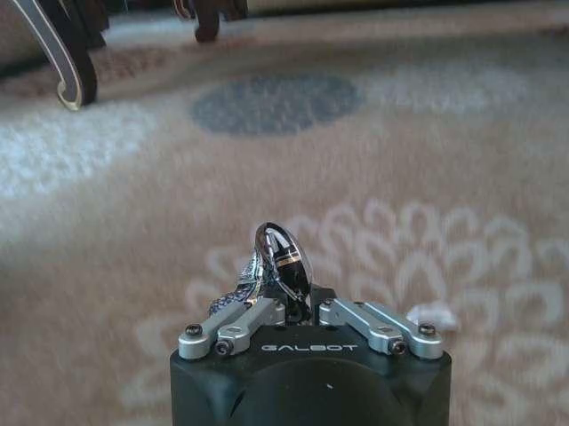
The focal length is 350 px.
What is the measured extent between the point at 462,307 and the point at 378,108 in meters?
0.46

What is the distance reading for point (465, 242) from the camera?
1.153 feet

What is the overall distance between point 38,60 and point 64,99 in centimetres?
66.0

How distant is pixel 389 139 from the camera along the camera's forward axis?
54.8cm

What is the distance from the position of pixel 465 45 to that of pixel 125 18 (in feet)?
7.49

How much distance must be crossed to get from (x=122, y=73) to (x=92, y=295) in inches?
38.23

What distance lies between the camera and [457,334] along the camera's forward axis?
0.892 ft

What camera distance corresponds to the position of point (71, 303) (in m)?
0.34

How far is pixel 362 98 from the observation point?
705mm

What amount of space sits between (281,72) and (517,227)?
0.72 m

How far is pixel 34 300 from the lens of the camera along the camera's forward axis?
34.5 centimetres

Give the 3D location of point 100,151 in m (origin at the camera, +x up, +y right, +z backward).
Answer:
(0.115, -0.325, -0.623)

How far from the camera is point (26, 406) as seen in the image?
25.8cm

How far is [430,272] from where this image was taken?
32.6 cm

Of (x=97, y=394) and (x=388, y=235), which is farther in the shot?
(x=388, y=235)

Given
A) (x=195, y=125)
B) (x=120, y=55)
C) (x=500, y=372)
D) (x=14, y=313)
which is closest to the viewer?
(x=500, y=372)

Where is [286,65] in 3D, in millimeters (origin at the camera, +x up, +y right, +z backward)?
(420, 16, -970)

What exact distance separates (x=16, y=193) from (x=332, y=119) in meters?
0.53

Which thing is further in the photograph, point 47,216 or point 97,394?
point 47,216

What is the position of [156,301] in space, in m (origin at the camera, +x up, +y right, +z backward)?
(-0.082, -0.117, -0.328)

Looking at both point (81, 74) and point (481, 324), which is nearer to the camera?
point (481, 324)

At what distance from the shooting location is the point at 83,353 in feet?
0.95

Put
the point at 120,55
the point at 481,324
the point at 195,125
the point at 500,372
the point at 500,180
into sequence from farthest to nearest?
the point at 120,55 → the point at 195,125 → the point at 500,180 → the point at 481,324 → the point at 500,372
